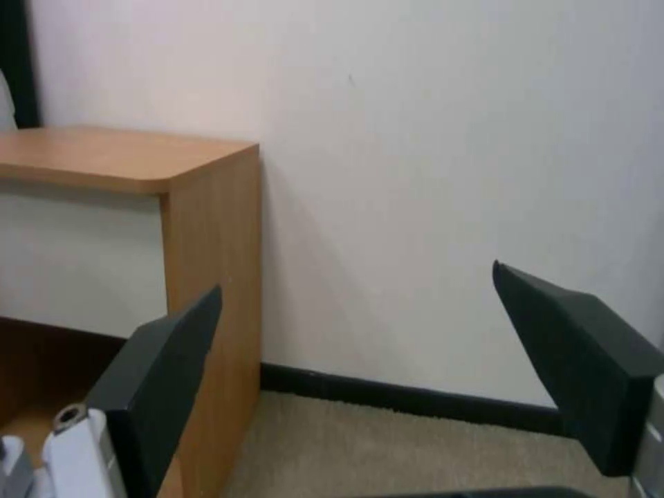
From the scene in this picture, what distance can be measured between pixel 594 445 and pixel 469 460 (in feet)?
2.316

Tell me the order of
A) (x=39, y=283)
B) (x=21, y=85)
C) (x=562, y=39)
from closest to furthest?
1. (x=39, y=283)
2. (x=562, y=39)
3. (x=21, y=85)

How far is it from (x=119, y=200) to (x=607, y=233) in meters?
0.811

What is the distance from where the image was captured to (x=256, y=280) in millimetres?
710

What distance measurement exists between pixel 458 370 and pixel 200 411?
53.6 cm

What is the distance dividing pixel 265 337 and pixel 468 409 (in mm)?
477

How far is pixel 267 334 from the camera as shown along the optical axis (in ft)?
2.553

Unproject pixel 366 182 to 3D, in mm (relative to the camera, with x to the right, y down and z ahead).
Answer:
(70, -100, 670)

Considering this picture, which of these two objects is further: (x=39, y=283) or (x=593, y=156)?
(x=593, y=156)

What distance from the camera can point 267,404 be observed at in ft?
2.538

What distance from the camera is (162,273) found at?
40.4 cm

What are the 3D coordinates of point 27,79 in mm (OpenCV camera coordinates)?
(-627, -264, 685)

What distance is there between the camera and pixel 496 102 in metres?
0.607

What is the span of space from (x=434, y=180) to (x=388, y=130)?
11.5 cm

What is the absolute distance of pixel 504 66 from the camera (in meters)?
0.592

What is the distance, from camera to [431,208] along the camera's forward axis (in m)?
0.664

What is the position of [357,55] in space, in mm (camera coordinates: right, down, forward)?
(47, -270, 619)

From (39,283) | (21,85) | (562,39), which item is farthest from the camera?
(21,85)

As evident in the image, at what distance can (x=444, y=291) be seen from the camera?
0.701 meters

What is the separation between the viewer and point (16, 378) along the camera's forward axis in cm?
59.8

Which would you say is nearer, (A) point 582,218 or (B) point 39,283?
(B) point 39,283

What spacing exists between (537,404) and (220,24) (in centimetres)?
88.9

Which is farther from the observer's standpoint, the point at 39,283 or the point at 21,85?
the point at 21,85
